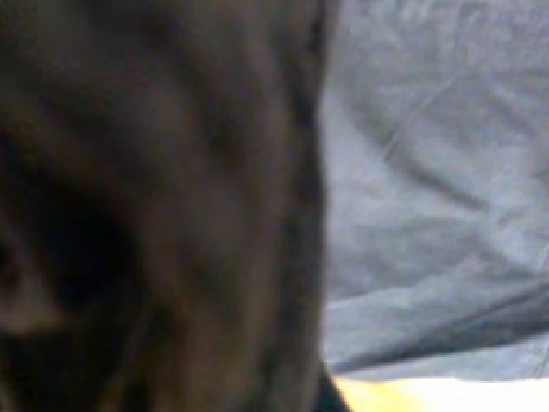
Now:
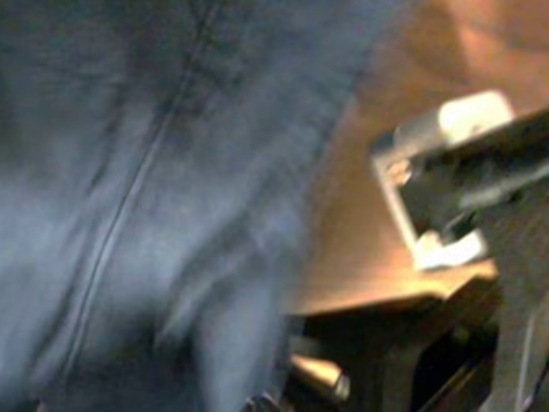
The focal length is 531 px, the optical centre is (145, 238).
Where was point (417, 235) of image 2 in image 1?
moved
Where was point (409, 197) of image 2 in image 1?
moved
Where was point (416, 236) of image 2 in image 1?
moved
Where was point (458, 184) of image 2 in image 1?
out of view
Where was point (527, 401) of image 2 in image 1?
out of view
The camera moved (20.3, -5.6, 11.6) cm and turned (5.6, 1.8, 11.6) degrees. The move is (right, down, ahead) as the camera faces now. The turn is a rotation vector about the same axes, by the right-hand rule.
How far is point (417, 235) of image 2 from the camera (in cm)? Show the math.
In image 1: it moved, so can't triangulate
Depth ≈ 13.2 cm
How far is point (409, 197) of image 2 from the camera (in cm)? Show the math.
In image 1: it moved, so can't triangulate
Depth ≈ 13.2 cm
